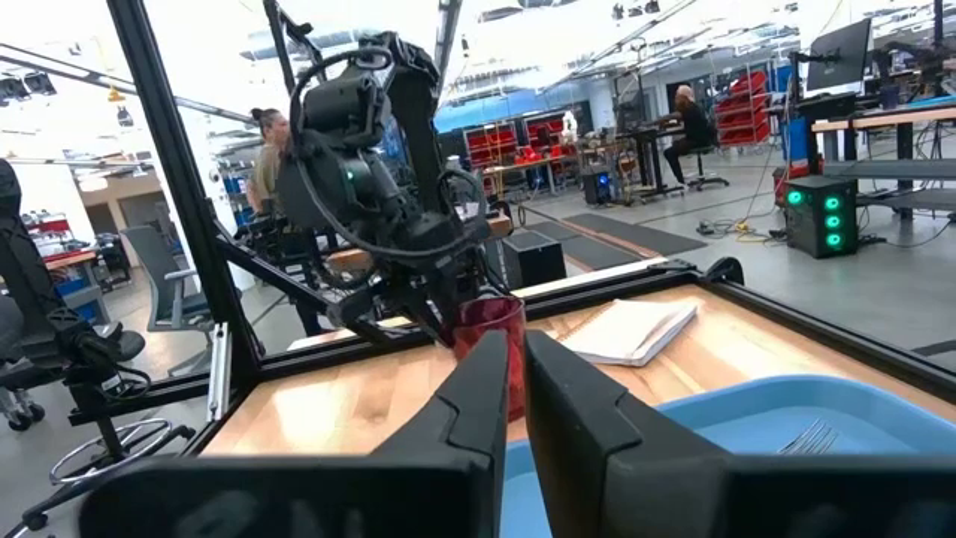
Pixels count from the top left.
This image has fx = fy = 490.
Which side of the fork at <814, 441> is the dark red cup at <486, 314> on in the image, left or right?
Answer:
left
Someone wants to drag the tray at <752, 416> to the dark red cup at <486, 314>. Do they drag it right or left in the picture?
Answer:
left
In the camera image, is the dark red cup at <486, 314> up or down from the tray at <752, 416>?
Answer:
up
